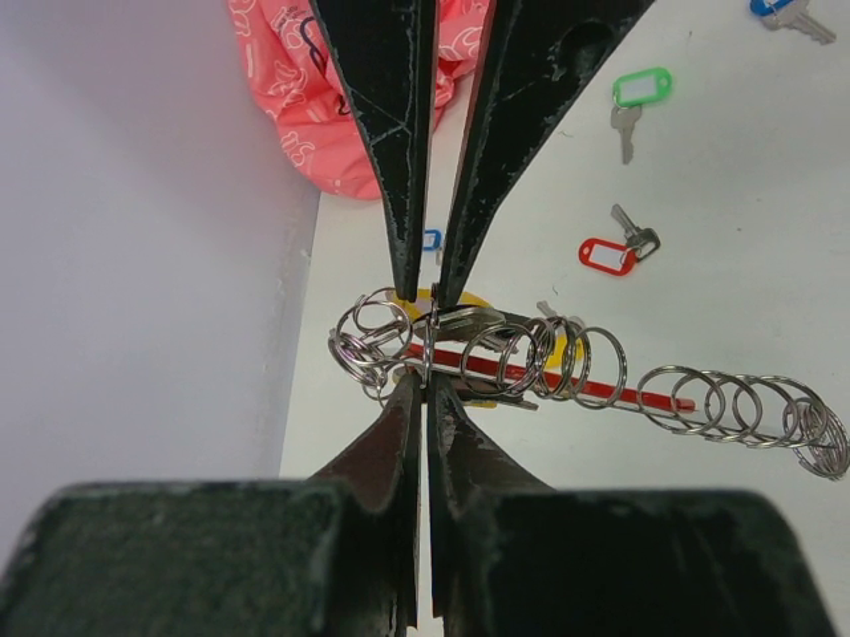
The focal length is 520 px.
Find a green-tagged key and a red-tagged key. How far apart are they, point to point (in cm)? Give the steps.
Green-tagged key: pixel (638, 90), depth ≈ 38.6 cm
Red-tagged key: pixel (607, 255), depth ≈ 38.7 cm
Gap in the image plane ≈ 12.6 cm
Depth gap = 38.7 − 38.6 = 0.1 cm
Distance = √(gap in the image plane² + depth gap²) = √(12.6² + 0.1²) = 12.6 cm
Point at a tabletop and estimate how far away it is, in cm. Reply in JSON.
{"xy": [744, 266], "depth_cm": 32.1}
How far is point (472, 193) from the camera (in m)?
0.105
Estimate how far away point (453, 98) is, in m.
0.550
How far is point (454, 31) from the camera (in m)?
0.475
